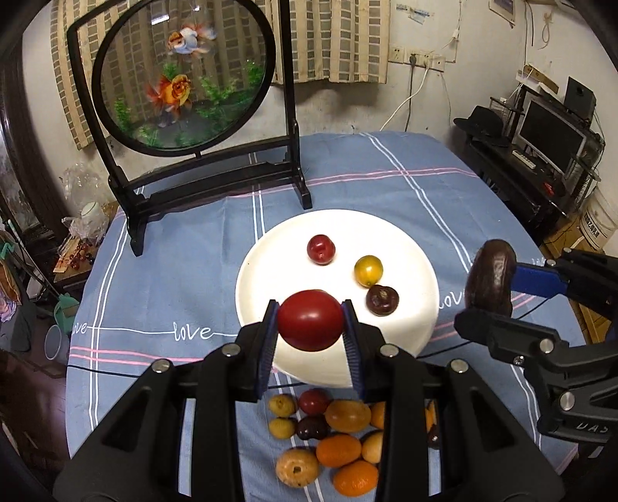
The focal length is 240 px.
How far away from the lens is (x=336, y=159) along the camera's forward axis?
506 millimetres

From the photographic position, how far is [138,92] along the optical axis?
0.24 m

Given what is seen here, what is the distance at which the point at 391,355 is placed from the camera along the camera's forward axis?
74 mm

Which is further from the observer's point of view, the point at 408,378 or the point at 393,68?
the point at 393,68

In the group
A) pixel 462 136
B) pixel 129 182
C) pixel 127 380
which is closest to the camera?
pixel 127 380

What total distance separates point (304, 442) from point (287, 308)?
0.20 metres

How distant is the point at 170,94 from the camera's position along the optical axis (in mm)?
265

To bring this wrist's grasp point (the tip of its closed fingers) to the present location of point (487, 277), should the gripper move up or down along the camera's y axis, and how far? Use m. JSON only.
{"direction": "up", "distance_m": 0.020}

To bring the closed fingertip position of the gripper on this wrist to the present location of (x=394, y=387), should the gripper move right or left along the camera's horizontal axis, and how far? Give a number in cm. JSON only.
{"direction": "right", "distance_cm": 2.7}

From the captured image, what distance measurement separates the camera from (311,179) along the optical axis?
473mm

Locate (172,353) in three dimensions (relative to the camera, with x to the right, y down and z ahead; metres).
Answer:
(-0.179, 0.143, 0.251)

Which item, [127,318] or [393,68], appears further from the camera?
[393,68]

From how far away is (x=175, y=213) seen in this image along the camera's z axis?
1.392 ft

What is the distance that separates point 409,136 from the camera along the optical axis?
58.5cm

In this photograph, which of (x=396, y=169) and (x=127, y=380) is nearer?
(x=127, y=380)

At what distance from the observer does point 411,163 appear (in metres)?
0.48

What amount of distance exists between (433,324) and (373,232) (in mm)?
166

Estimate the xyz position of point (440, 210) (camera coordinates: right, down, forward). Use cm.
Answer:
(24.5, -6.4, 39.2)

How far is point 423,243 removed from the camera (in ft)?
1.15

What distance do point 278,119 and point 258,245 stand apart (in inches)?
33.83

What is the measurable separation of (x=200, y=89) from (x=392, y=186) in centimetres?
38.7

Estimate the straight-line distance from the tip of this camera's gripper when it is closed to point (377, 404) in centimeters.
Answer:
16.4

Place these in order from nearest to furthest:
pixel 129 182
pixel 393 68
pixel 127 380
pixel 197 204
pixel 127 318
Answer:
1. pixel 127 380
2. pixel 127 318
3. pixel 129 182
4. pixel 197 204
5. pixel 393 68

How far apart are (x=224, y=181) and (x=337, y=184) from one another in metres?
0.22

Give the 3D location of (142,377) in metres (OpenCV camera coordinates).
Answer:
(-0.056, 0.045, 0.056)

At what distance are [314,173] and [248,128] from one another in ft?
2.24

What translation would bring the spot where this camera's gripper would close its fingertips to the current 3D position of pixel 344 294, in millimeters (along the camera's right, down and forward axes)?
(47, 30, 174)
